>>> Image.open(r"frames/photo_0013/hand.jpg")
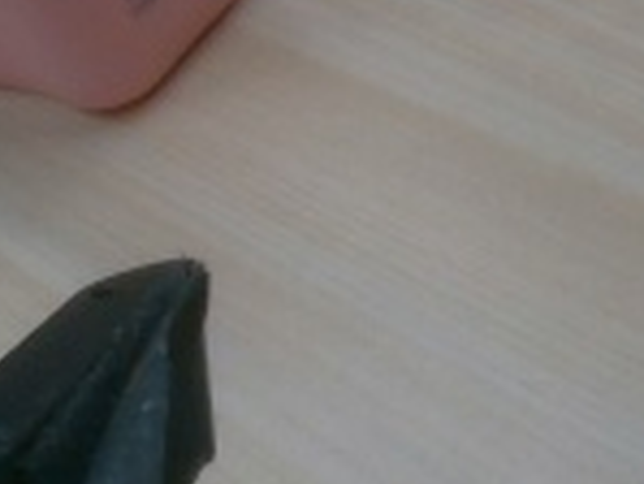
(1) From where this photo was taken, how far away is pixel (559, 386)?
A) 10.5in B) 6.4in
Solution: B
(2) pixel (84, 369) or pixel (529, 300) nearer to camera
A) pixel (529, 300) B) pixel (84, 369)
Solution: B
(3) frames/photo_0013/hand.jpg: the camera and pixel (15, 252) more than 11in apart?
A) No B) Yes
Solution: A
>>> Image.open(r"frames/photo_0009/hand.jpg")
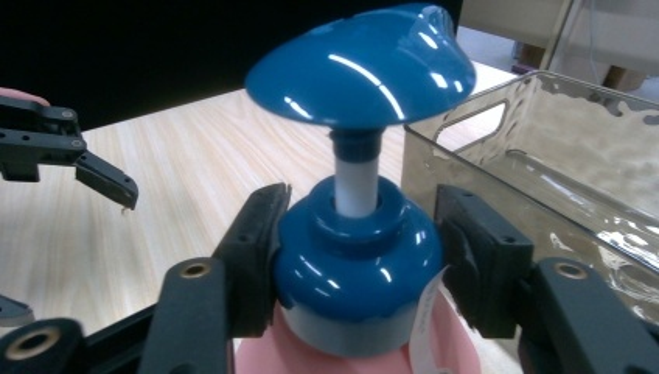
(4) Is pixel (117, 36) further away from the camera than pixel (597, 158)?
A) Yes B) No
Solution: A
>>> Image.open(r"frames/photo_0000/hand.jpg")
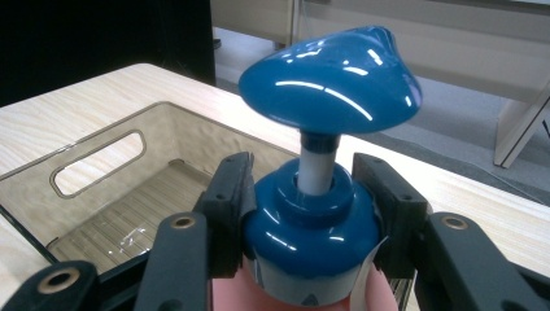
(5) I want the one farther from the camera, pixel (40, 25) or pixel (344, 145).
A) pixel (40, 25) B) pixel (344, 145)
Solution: A
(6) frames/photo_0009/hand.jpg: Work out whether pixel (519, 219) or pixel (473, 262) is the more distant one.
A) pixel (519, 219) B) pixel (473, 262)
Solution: A
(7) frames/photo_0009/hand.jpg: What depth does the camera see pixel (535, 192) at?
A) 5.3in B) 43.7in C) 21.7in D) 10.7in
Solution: D
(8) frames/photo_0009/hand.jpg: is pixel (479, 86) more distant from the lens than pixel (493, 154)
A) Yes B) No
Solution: A
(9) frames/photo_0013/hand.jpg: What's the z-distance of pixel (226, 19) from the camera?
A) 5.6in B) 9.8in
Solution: B
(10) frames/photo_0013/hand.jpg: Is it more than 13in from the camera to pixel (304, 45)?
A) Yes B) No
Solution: B
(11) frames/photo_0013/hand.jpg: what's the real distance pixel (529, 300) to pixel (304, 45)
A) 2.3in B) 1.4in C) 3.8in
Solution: C
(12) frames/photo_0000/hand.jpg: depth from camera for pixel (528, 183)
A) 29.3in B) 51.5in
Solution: B
